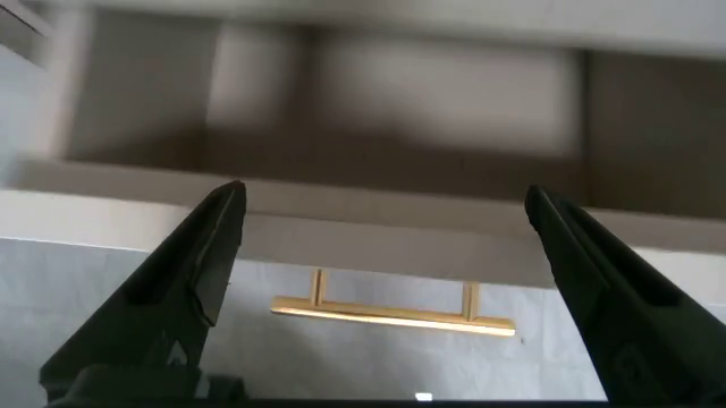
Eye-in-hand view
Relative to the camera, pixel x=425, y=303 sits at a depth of 64.6 cm.
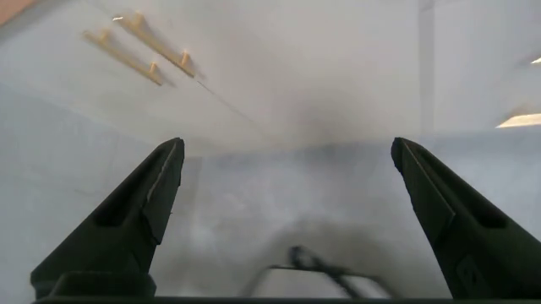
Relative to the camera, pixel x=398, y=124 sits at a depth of 59.5 cm.
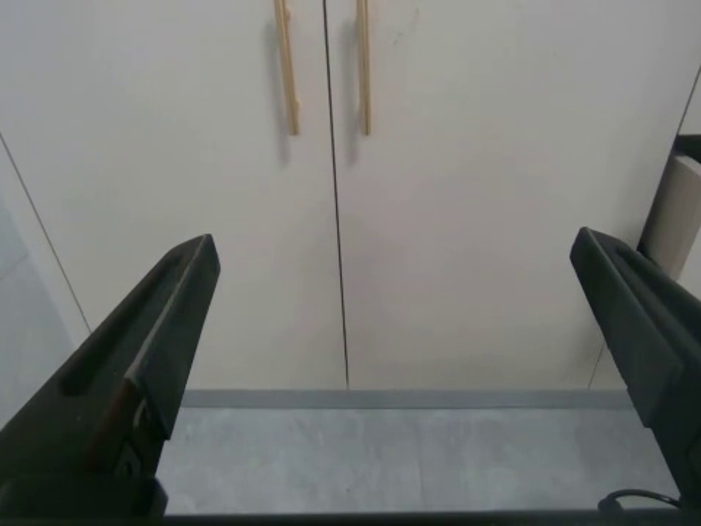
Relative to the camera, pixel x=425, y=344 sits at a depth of 73.1 cm.
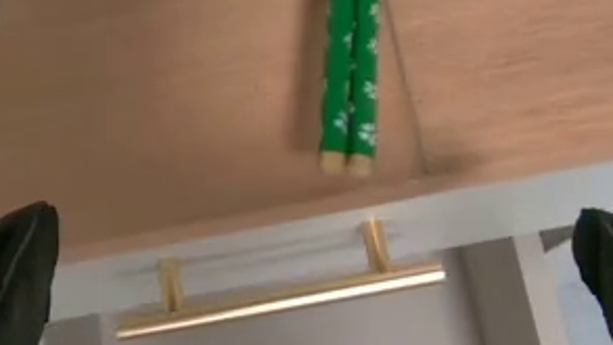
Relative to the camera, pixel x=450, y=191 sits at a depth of 20.2 cm.
